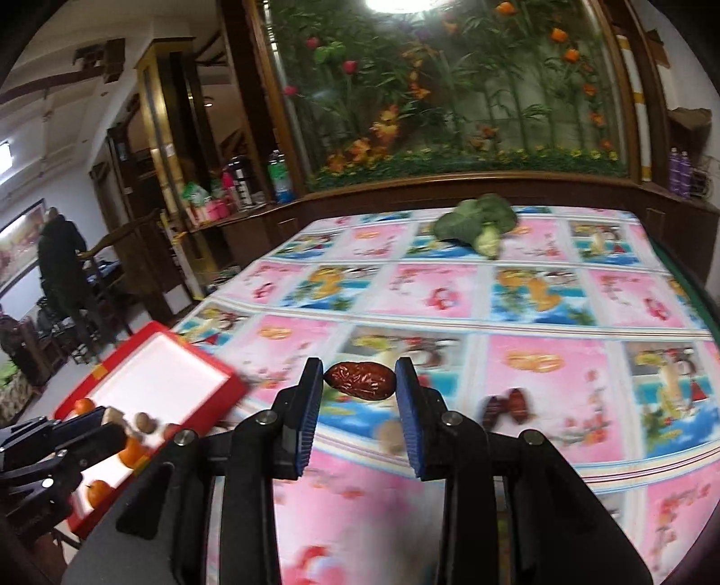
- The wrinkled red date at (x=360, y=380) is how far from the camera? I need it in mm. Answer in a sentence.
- The wrinkled red date at (x=360, y=380) sits 109 mm from the camera.
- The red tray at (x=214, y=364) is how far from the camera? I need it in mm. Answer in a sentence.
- The red tray at (x=214, y=364) sits 261 mm from the camera.
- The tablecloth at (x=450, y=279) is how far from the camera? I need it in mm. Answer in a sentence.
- The tablecloth at (x=450, y=279) sits 341 mm from the camera.
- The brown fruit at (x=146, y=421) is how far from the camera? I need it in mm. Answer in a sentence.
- The brown fruit at (x=146, y=421) sits 194 mm from the camera.
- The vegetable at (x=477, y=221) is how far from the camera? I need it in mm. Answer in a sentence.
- The vegetable at (x=477, y=221) sits 360 mm from the camera.
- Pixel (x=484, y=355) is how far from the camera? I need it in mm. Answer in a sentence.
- Pixel (x=484, y=355) sits 221 mm from the camera.
